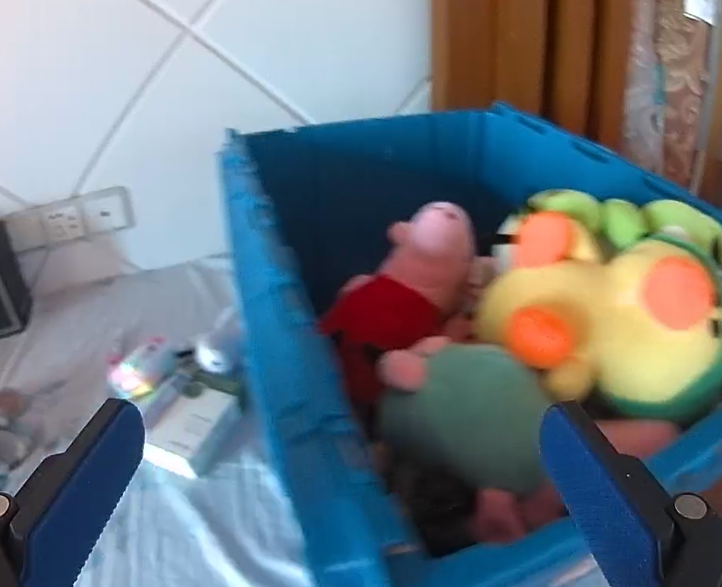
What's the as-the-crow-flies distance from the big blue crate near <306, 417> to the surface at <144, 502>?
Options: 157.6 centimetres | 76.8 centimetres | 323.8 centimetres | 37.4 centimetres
37.4 centimetres
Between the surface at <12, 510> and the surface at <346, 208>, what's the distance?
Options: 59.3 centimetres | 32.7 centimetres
59.3 centimetres
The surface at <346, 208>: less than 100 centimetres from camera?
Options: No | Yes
Yes
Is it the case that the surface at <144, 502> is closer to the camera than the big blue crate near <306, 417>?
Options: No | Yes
No
